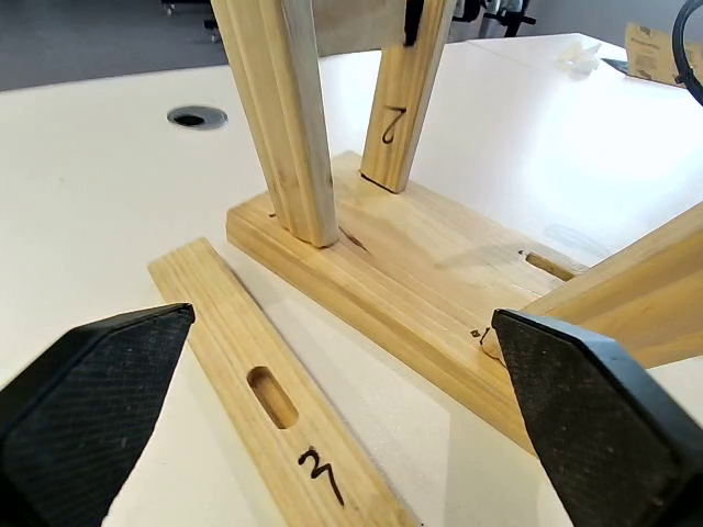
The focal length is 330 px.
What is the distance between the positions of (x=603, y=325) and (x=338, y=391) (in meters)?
0.112

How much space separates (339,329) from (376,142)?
150mm

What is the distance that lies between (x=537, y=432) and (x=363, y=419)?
94mm

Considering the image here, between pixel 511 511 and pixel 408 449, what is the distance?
48 mm

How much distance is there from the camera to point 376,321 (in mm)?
183

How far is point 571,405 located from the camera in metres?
0.065

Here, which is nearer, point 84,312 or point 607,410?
point 607,410

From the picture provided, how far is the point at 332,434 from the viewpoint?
0.452 feet

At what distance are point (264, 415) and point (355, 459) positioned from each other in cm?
4.1

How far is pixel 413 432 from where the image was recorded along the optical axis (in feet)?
0.516

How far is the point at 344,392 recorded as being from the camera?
16.6 cm

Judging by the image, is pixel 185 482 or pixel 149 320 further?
pixel 185 482

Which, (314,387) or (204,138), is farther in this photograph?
(204,138)

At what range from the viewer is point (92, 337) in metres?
0.064

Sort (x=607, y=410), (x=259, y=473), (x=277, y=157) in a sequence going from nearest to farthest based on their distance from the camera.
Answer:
1. (x=607, y=410)
2. (x=259, y=473)
3. (x=277, y=157)

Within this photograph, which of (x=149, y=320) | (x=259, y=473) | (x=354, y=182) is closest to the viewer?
(x=149, y=320)

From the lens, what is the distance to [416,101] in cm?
22.3

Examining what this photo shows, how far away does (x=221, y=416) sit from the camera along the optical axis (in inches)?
5.91

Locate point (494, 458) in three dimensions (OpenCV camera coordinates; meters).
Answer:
(0.066, 0.079, 0.155)

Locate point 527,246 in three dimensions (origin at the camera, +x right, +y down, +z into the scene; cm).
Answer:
(12.6, -2.9, 23.9)

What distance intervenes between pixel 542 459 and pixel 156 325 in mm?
95

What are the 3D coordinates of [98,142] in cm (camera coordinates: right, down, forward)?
(-21.3, -12.3, 28.1)

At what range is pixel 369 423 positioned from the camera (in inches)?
6.19
